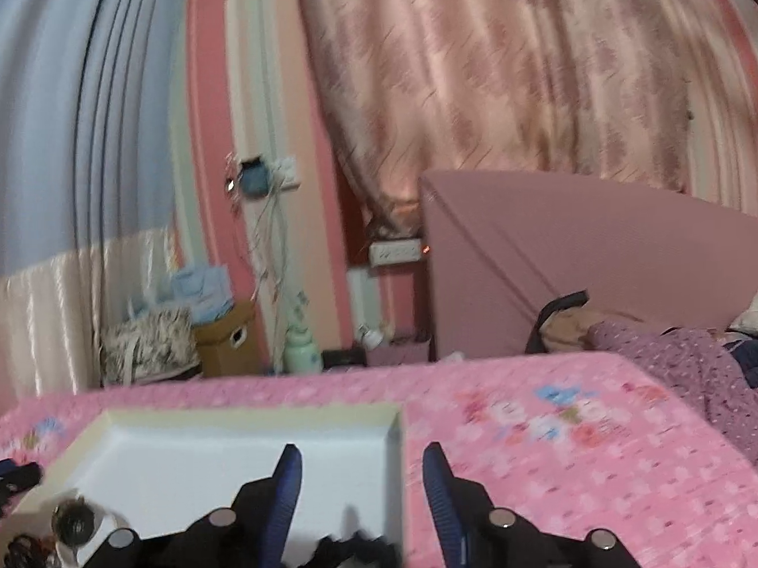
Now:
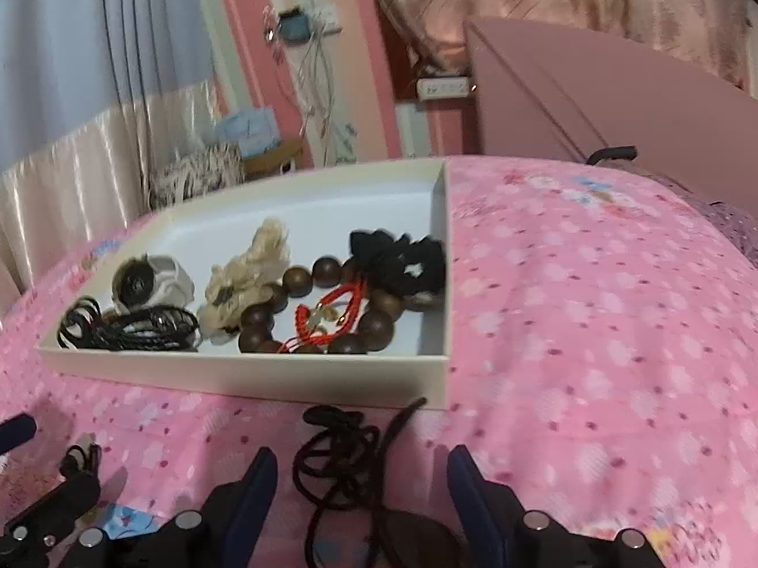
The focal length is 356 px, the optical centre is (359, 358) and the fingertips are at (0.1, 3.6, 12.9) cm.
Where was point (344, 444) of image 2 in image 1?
out of view
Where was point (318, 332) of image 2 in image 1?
out of view
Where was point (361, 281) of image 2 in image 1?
out of view
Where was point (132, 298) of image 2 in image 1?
[72, 539]
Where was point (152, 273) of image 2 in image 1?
[91, 516]
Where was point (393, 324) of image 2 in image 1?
out of view
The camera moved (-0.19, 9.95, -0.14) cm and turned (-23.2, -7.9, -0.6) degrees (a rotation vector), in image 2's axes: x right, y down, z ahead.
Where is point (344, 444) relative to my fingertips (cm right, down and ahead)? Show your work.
Same point in image 1: out of view, so can't triangulate
Estimated depth ≈ 13.8 cm
Right of the camera = (x − centre x) × depth / focal length = (344 − 359) × 13.8 / 356 = -0.6 cm
Down from the camera = (y − centre y) × depth / focal length = (444 − 358) × 13.8 / 356 = 3.3 cm
Offset = (right, down, depth) − fingertips = (-0.6, 3.3, 13.8) − (0.1, 3.6, 12.9) = (-0.7, -0.3, 0.9) cm
Between the fingers? maybe
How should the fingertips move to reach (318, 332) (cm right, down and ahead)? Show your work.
Same point in image 1: out of view, so can't triangulate
Estimated depth ≈ 18.0 cm
Right of the camera = (x − centre x) × depth / focal length = (318 − 359) × 18.0 / 356 = -2.1 cm
Down from the camera = (y − centre y) × depth / focal length = (332 − 358) × 18.0 / 356 = -1.3 cm
Offset = (right, down, depth) − fingertips = (-2.1, -1.3, 18.0) − (0.1, 3.6, 12.9) = (-2.2, -4.9, 5.1) cm
Between the fingers? no
